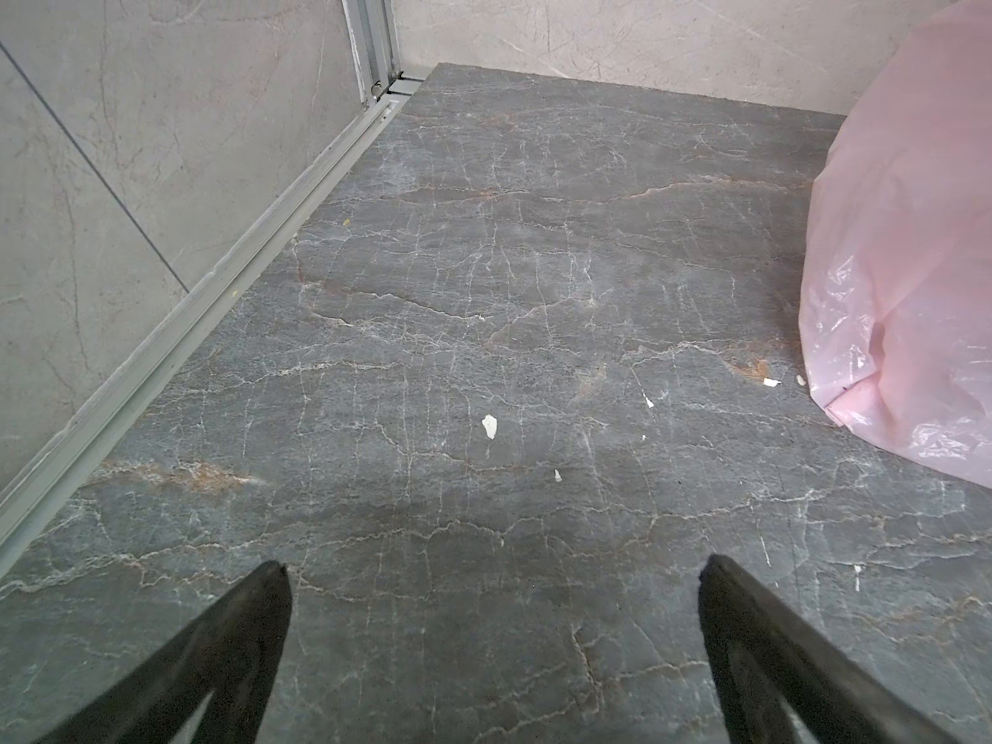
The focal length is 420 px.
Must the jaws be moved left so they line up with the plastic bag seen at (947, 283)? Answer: no
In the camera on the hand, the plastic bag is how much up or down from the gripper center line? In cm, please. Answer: up: 4.0 centimetres
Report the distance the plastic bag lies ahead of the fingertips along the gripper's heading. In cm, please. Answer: 8.7 centimetres
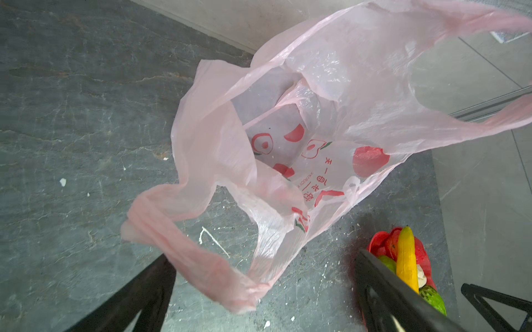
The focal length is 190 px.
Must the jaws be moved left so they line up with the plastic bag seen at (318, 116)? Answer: no
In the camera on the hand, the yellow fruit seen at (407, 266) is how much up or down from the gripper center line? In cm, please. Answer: down: 25.1 centimetres
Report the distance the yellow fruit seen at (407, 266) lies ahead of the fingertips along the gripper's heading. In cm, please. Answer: 17.0 centimetres
